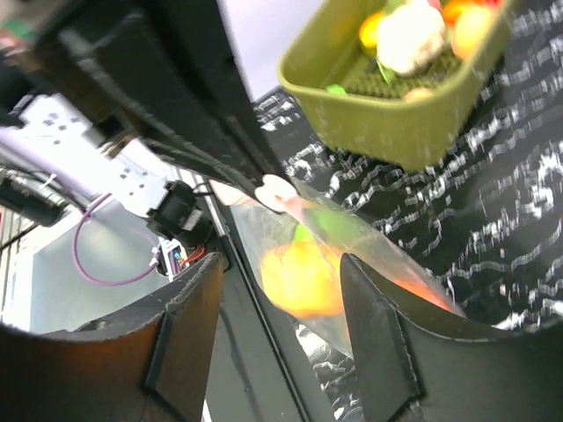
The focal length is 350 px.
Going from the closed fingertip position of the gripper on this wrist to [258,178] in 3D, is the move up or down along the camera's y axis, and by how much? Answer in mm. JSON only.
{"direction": "up", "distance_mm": 37}

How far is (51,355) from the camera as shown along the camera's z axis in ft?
0.147

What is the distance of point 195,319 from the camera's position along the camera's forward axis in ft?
0.339

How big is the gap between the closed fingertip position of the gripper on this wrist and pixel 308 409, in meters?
0.370

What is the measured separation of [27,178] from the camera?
749 mm

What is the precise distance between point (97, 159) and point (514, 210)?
1.802ft

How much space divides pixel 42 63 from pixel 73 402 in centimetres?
9.6

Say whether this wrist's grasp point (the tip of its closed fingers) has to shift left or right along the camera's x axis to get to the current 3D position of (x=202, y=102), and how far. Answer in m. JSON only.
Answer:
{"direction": "left", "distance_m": 0.031}

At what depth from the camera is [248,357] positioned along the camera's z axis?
1.626 ft

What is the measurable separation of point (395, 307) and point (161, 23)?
11.0cm

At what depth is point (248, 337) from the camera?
20.14 inches

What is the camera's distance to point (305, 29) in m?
0.552

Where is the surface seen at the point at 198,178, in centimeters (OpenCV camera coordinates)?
(-18.2, -7.7, 72.5)

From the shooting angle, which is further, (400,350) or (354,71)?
(354,71)

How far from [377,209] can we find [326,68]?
0.281 meters

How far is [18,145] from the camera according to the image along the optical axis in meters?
0.694

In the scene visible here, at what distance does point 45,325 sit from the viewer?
68.9 cm

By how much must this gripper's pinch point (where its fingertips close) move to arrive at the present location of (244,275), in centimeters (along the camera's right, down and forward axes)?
(-6.4, 8.1, 41.8)

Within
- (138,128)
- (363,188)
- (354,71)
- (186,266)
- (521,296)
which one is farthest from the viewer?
(354,71)

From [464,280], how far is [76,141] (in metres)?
0.508

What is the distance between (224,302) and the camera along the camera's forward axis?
0.556m

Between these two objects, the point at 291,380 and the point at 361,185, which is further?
the point at 361,185

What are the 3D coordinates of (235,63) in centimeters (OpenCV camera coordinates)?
(-2.0, -6.0, 13.7)

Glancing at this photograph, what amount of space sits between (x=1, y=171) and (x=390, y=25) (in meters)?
0.816

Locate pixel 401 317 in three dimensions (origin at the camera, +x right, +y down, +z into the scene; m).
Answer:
(0.027, 0.024, 0.080)

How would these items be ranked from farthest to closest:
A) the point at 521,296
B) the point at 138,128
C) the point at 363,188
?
the point at 363,188, the point at 521,296, the point at 138,128
